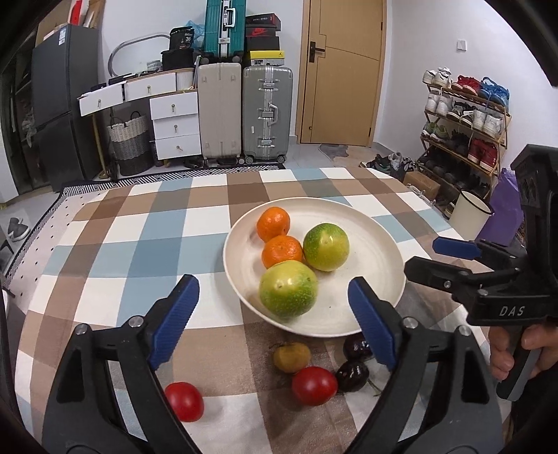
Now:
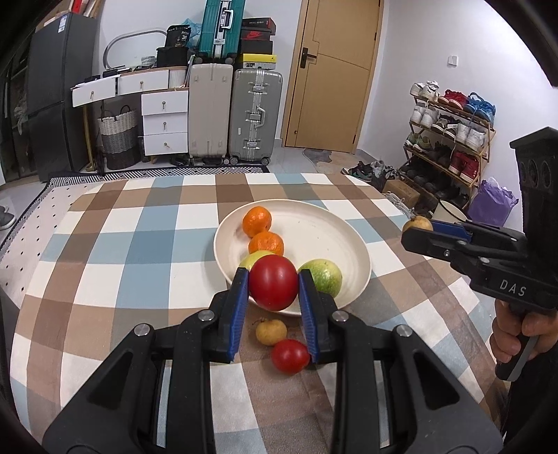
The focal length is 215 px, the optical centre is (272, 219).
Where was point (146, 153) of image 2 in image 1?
[159, 157]
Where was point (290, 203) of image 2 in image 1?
[310, 201]
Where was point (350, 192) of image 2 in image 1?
[373, 186]
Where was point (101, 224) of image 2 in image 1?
[104, 233]
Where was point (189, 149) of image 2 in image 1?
[202, 151]
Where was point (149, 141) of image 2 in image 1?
[161, 146]
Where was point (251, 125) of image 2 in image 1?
[265, 123]
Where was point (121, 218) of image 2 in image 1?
[125, 226]
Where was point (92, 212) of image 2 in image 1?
[96, 221]
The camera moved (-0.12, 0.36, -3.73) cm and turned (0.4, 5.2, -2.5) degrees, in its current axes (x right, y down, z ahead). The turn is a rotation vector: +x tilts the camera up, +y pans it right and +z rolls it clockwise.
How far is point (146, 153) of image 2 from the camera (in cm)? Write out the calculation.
Match in image 1: (159, 157)
Lens distortion: too large to triangulate
Depth by eye ≈ 134.6 cm
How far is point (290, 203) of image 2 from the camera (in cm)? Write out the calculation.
Match in image 1: (310, 201)
Lens distortion: small
Without the rotation = (310, 201) rotated by (-0.4, -5.2, 2.5) degrees = (291, 204)
Disparity in x = 291 - 290 = 1 px, too small to triangulate
Depth by eye ≈ 33.4 cm
